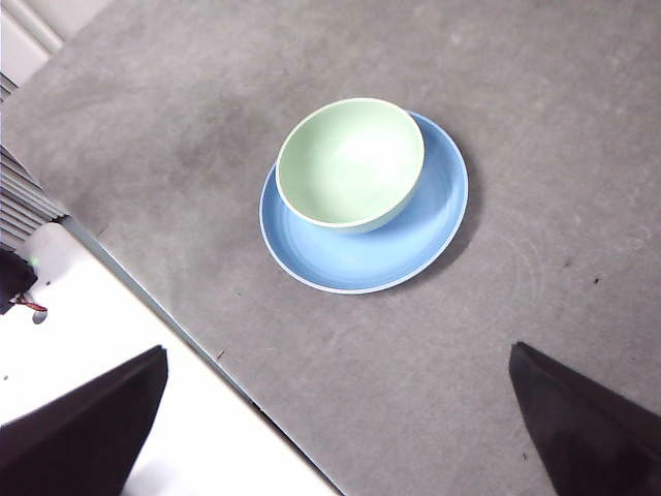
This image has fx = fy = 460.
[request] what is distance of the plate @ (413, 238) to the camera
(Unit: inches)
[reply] 16.6in.
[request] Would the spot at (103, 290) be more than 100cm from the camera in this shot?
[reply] No.
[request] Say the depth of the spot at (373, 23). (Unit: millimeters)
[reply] 553mm.
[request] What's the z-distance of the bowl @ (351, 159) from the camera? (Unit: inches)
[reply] 18.3in.
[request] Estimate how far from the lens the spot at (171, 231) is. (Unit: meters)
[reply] 0.505m.
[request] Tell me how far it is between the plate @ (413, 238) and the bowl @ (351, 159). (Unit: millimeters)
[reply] 107mm.
